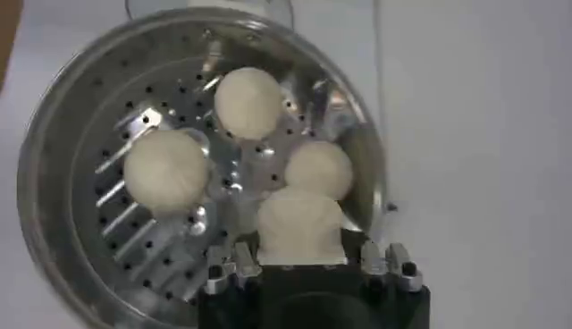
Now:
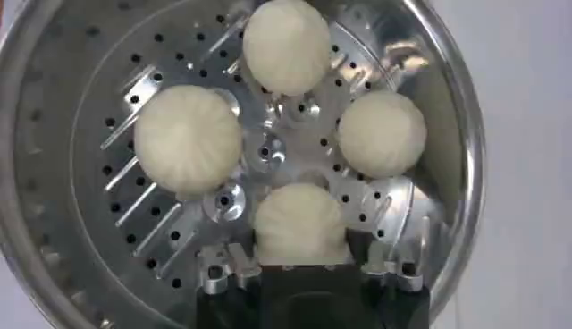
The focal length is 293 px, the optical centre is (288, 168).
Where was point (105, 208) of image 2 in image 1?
[94, 220]
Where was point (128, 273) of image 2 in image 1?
[108, 273]
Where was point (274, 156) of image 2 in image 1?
[233, 186]
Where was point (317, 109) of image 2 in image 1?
[271, 151]
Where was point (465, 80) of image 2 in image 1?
[375, 139]
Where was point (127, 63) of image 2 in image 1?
[122, 108]
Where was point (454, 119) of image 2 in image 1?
[369, 166]
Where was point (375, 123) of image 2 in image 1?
[312, 165]
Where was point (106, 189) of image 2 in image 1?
[97, 205]
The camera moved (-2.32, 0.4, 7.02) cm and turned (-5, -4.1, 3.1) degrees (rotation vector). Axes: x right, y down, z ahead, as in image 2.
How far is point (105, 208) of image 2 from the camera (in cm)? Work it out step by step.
In image 1: (94, 220)
Lens distortion: small
Without the rotation = (94, 220) rotated by (5, 4.1, -3.1) degrees = (127, 202)
Parallax in x = 127 − 105 = 22 px
Pixels from centre = 127 − 288 = -161 px
Depth = (focal length × move right − pixels from centre × move ahead) ÷ parallax = (293 × (-2.32) − (-161) × 7.02) ÷ 22 = (-679.76 − (-1130.22)) ÷ 22 = 450.46 ÷ 22 = 20.5 cm
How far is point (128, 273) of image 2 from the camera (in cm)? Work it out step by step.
In image 1: (108, 273)
Lens distortion: small
Without the rotation = (108, 273) rotated by (5, 4.1, -3.1) degrees = (145, 250)
Parallax in y = 250 − 273 = -23 px
Pixels from centre = 250 − 168 = 82 px
Depth = (focal length × move down − pixels from centre × move ahead) ÷ parallax = (293 × 0.4 − 82 × 7.02) ÷ (-23) = (117.2 − 575.64) ÷ (-23) = -458.44 ÷ (-23) = 19.9 cm
